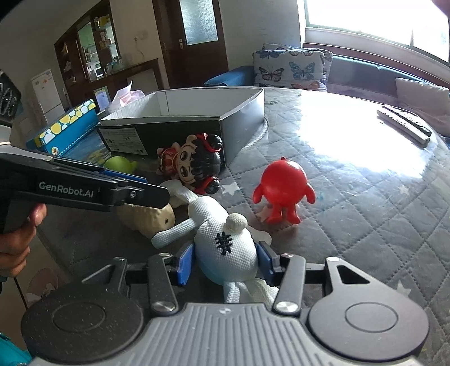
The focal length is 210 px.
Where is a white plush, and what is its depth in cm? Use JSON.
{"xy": [225, 248], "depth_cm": 11.9}
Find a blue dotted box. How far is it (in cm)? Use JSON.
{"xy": [67, 127], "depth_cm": 44.7}
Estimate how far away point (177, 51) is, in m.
2.179
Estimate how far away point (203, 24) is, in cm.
192.6
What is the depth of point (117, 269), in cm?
7.4
